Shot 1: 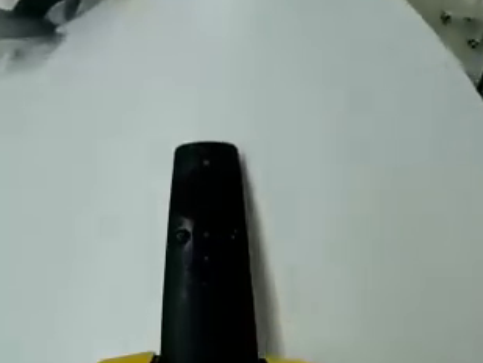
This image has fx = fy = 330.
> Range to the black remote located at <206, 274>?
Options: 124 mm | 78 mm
124 mm
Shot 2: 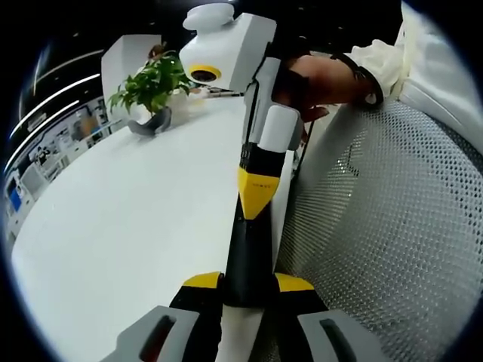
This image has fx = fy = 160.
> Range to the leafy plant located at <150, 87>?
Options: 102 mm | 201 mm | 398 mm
398 mm
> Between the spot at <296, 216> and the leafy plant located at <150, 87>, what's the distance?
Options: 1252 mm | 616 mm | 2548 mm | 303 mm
616 mm
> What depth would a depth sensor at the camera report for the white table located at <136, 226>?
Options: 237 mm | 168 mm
168 mm
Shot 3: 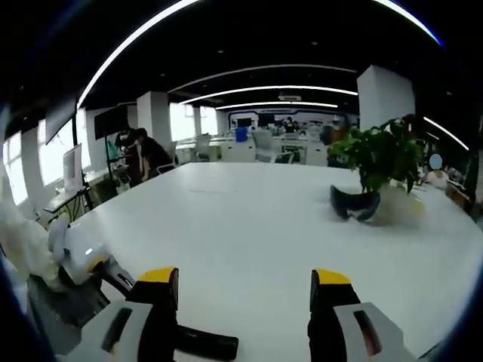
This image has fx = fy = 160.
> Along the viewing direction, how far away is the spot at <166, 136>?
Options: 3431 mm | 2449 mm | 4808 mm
3431 mm
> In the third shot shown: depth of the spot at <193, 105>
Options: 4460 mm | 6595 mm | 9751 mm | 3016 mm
4460 mm
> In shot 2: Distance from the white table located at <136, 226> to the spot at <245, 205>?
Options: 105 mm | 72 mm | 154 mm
154 mm
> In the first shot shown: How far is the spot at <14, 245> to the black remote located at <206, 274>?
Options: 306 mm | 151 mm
151 mm
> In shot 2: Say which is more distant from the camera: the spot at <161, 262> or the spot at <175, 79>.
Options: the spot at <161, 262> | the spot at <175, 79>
the spot at <175, 79>
